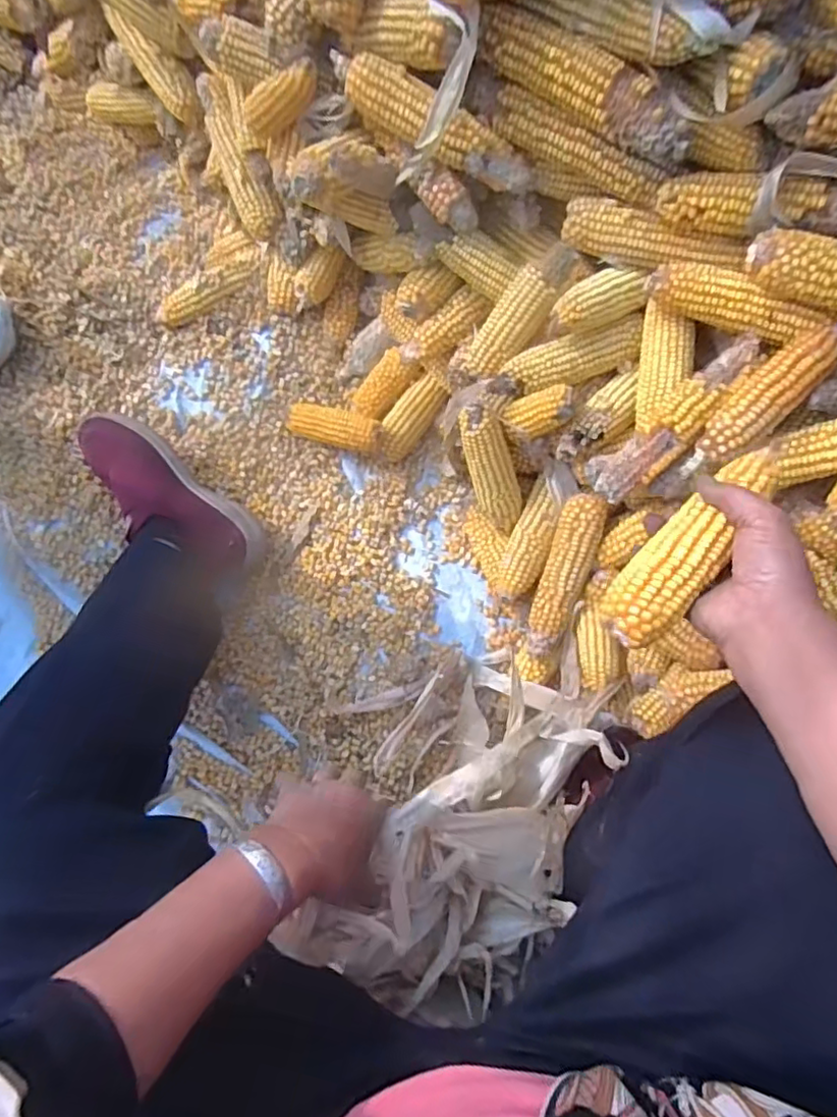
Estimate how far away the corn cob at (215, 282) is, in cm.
80.3
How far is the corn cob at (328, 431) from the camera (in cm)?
76.8
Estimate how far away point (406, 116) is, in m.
0.556
